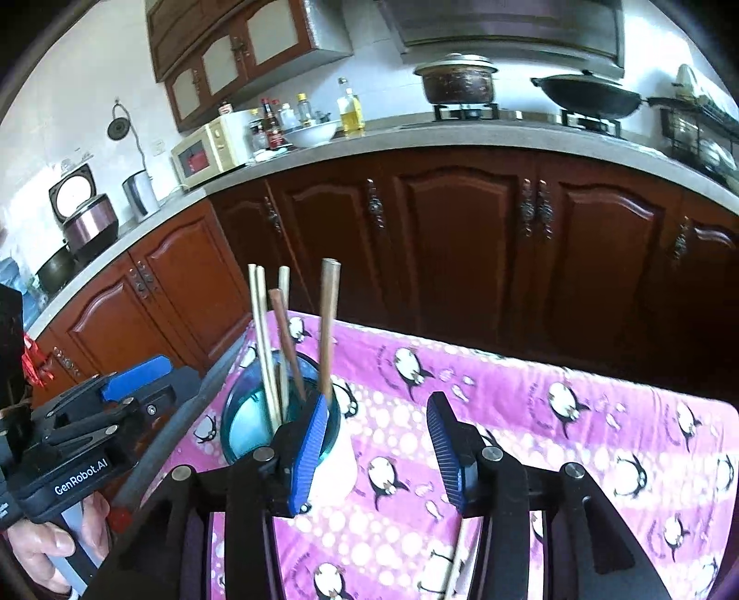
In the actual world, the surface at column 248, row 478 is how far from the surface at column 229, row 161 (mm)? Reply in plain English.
The estimated distance from the surface at column 229, row 161 to the surface at column 248, row 478 is 1400 mm.
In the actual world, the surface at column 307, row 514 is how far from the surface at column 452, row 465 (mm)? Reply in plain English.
The estimated distance from the surface at column 452, row 465 to the surface at column 307, row 514 is 267 mm.
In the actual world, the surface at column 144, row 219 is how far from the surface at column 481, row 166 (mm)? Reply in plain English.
The estimated distance from the surface at column 481, row 166 to the surface at column 144, row 219 is 1278 mm.
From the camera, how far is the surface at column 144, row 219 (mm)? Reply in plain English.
By my estimate, the surface at column 144, row 219 is 869 mm from the camera.
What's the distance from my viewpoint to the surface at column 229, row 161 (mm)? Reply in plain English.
Seen from the camera, the surface at column 229, row 161 lies at a depth of 1026 mm.
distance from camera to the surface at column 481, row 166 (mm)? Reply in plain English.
The surface at column 481, row 166 sits 535 mm from the camera.
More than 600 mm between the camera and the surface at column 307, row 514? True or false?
false
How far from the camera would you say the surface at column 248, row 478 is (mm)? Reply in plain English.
Seen from the camera, the surface at column 248, row 478 lies at a depth of 66 mm.
